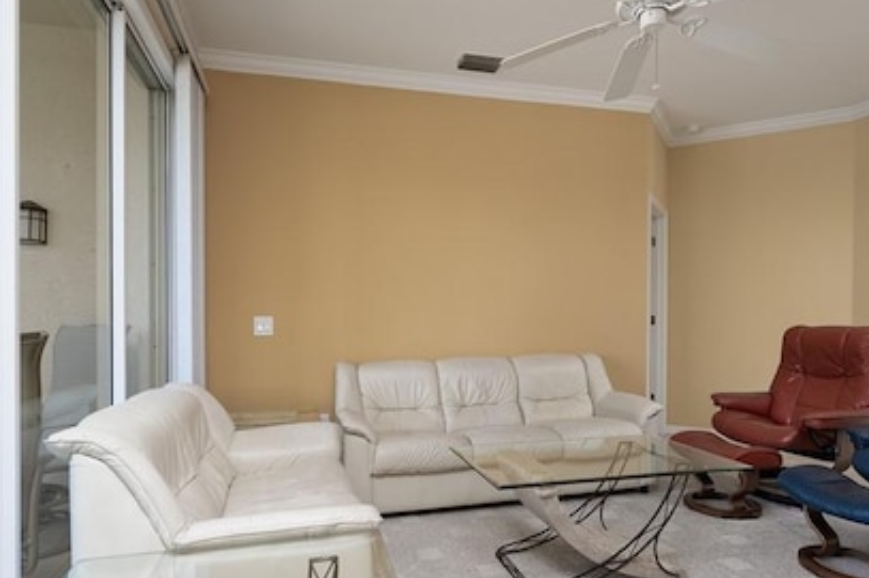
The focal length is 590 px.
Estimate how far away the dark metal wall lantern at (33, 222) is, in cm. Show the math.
Edge pixels: (33, 200), (33, 245)
Actual span: about 14.8 cm
Span in the image = 245 - 200 = 45 px
Depth = focal length * actual span / span in the image = 590 * 14.8 / 45 = 194.0 cm
